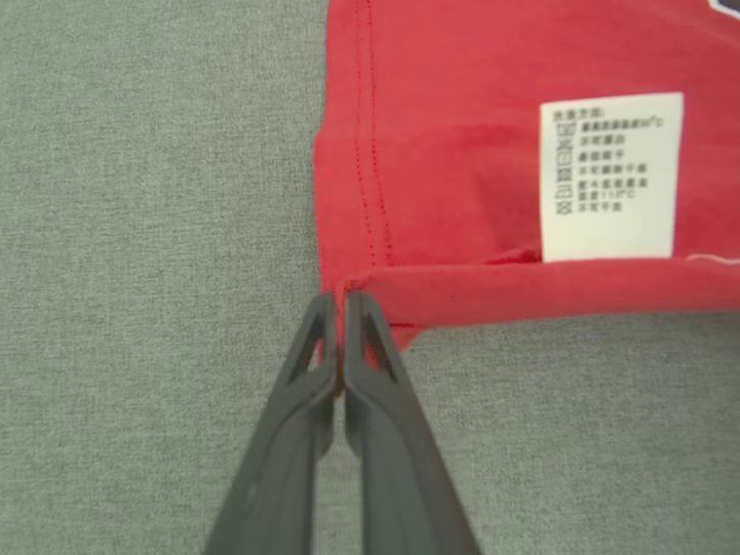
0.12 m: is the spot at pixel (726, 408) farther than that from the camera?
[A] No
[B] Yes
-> [B] Yes
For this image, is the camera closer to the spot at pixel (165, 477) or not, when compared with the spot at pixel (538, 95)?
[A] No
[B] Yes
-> [B] Yes
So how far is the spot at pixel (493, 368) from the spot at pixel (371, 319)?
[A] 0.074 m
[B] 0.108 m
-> [A] 0.074 m
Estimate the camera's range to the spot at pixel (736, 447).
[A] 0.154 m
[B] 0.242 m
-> [A] 0.154 m
